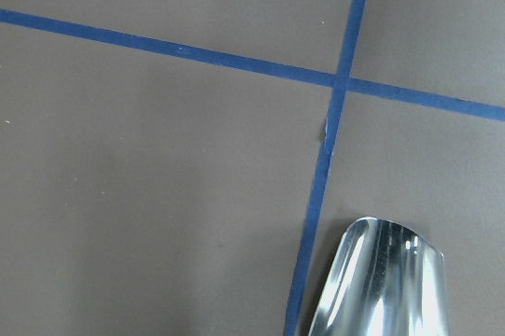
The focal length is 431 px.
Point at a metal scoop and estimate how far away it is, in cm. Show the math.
Pixel: (379, 298)
Endpoints: (322, 289), (446, 289)
Size in pixels = 446 - 322 = 124 px
Actual size ≈ 8.7 cm
Distance from the camera = focal length * actual size / size in pixels = 431 * 8.7 / 124 = 30.2 cm
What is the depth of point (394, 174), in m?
0.32
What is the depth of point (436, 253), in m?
0.31
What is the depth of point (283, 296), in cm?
32.2
